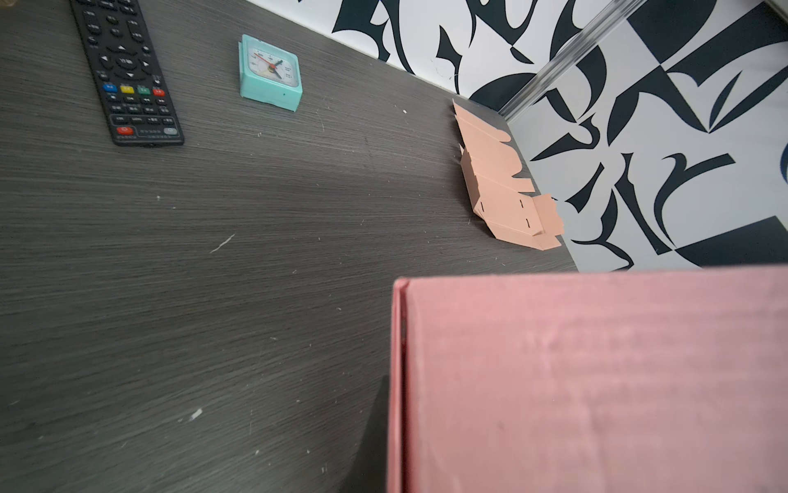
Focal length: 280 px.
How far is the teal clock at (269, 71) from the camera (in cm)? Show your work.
Physical size ≈ 6.6 cm
Opposite edges: (261, 101), (276, 47)
Size in the image = √((276 - 261)² + (101 - 47)²) = 56 px
Depth = focal length × physical size / size in the image = 280 × 6.6 / 56 = 33.0 cm
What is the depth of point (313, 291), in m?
0.259
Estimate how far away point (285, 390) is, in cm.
21.5
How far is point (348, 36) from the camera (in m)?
0.488
